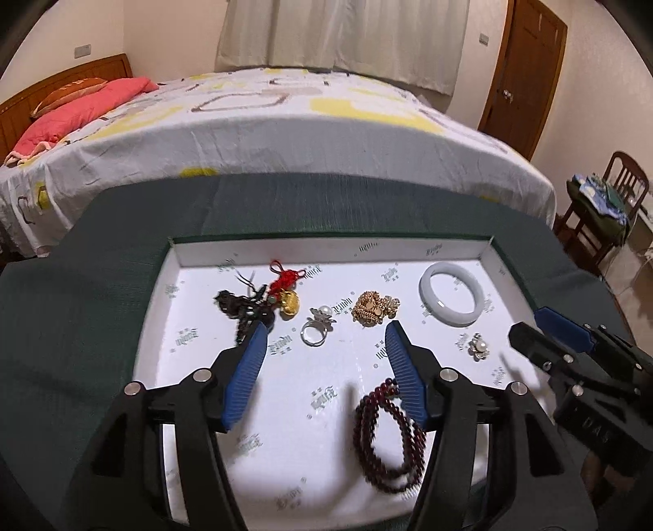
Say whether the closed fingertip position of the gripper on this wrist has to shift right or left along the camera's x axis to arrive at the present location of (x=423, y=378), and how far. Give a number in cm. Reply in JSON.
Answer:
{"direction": "right", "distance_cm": 3.3}

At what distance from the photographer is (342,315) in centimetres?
19.3

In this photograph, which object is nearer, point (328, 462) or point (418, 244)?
point (328, 462)

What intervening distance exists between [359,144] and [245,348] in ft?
1.233

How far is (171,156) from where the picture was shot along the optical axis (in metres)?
0.357

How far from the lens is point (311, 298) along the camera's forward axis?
201 mm

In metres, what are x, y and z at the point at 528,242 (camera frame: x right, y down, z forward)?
(0.346, -0.036, 0.328)

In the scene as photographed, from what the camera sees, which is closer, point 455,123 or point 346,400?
point 346,400

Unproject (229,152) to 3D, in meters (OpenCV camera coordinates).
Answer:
(-0.161, -0.184, 0.369)

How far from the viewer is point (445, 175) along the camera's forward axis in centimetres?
40.9

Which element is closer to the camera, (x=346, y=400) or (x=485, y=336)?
(x=346, y=400)

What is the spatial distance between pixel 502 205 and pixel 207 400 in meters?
0.561

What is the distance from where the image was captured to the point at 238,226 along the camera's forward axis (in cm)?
27.9

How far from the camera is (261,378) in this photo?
152 mm

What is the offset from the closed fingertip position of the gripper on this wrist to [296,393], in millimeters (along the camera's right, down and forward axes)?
(-20, 50, 17)

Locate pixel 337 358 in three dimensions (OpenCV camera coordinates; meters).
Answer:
(0.008, 0.066, 0.169)

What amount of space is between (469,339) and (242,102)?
59.3 cm

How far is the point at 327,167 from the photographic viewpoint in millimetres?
394

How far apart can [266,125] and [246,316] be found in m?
0.323

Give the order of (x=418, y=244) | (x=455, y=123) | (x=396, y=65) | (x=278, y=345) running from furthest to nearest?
(x=396, y=65), (x=455, y=123), (x=418, y=244), (x=278, y=345)

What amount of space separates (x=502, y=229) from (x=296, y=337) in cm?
36.9

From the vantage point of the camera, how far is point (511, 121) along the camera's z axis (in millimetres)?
1482

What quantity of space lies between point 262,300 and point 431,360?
0.128 m

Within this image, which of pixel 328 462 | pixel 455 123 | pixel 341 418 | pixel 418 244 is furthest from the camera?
pixel 455 123

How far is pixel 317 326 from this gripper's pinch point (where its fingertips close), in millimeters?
56

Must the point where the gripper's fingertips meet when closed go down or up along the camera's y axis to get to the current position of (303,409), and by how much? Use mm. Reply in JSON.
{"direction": "down", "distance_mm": 58}

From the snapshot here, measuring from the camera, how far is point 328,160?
1.276 ft
